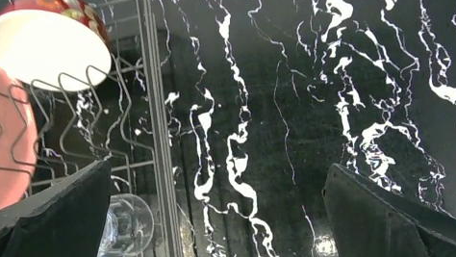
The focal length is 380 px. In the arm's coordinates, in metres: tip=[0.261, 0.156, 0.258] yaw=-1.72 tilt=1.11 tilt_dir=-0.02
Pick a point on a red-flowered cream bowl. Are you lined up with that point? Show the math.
Red-flowered cream bowl: pixel (48, 34)
Where the gripper would land if lowered vertically: (278, 196)
Error right in the picture: about -0.197 m
Error up in the picture: about 0.149 m
Picture right, in the arm's axes = (cos(yaw), sin(yaw)) = (cos(-1.72), sin(-1.72)) = (-0.149, -0.989)
Picture up, in the arm's axes = (-sin(yaw), cos(yaw)) = (0.989, -0.149)
Move = error right * picture right + error up * picture up = -0.197 * (-0.149, -0.989) + 0.149 * (0.989, -0.149) = (0.177, 0.173) m
New position = tip + move = (0.261, 0.156) + (0.177, 0.173) = (0.438, 0.329) m
Distance to move = sqrt(0.177^2 + 0.173^2) = 0.248 m
Lined up (within 0.02 m)? 0.248 >= 0.02, so no
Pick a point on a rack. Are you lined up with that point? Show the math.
Rack: pixel (114, 120)
Where the gripper would land if lowered vertically: (278, 196)
Error right in the picture: about -0.184 m
Error up in the picture: about 0.090 m
Picture right, in the arm's axes = (cos(yaw), sin(yaw)) = (cos(-1.72), sin(-1.72)) = (-0.149, -0.989)
Picture up, in the arm's axes = (-sin(yaw), cos(yaw)) = (0.989, -0.149)
Move = error right * picture right + error up * picture up = -0.184 * (-0.149, -0.989) + 0.090 * (0.989, -0.149) = (0.116, 0.169) m
New position = tip + move = (0.261, 0.156) + (0.116, 0.169) = (0.377, 0.325) m
Distance to move = sqrt(0.116^2 + 0.169^2) = 0.205 m
Lined up (within 0.02 m)? 0.205 >= 0.02, so no
